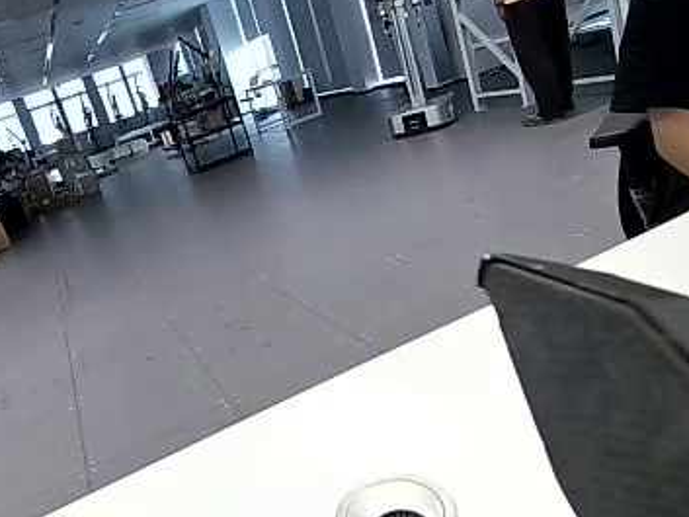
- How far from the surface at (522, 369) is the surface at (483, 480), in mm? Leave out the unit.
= 264
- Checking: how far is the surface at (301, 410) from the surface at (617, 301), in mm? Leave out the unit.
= 372
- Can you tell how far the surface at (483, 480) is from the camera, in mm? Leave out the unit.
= 330
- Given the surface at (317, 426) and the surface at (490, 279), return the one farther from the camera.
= surface at (317, 426)
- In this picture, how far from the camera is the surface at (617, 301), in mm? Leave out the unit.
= 71
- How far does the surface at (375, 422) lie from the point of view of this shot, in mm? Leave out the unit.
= 395
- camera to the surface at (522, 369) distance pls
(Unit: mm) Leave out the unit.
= 91
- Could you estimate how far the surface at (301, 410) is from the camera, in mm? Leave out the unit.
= 423
